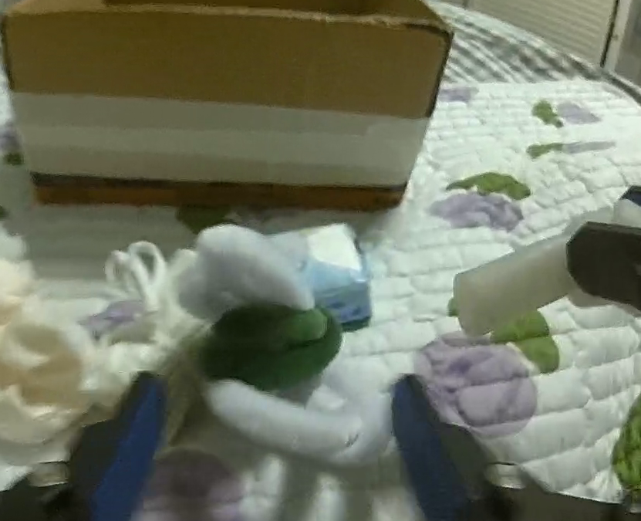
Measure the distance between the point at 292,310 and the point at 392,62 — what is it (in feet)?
0.457

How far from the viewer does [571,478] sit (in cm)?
14.0

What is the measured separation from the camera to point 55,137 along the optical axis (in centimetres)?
20.0

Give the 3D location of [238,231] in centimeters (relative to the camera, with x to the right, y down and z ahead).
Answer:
(-1.9, -0.7, 10.8)

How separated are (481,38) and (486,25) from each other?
0.139 ft

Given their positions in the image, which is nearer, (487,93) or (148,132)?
(148,132)

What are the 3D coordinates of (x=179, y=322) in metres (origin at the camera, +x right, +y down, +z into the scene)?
(-0.040, 0.018, 0.132)

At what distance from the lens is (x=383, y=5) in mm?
302

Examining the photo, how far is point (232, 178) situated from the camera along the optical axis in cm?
23.2

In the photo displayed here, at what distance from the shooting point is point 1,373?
128 millimetres

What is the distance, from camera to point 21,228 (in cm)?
21.3

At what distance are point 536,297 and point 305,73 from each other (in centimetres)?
13.9

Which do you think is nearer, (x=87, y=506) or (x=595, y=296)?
(x=87, y=506)

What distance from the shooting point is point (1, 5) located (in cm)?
140.6

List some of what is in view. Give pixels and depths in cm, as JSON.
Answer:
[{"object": "cardboard box", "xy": [226, 67], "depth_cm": 18.9}, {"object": "white-and-green plush toy", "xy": [271, 353], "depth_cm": 11.2}]

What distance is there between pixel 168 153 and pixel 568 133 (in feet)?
0.987

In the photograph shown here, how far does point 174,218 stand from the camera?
9.25 inches
